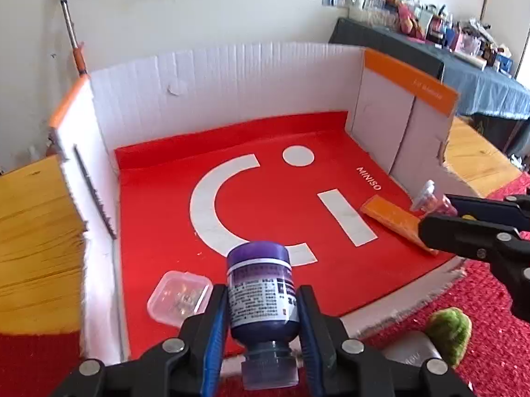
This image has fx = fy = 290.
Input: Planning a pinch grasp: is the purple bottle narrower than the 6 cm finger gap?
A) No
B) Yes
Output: B
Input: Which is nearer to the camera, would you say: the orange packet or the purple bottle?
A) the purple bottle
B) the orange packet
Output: A
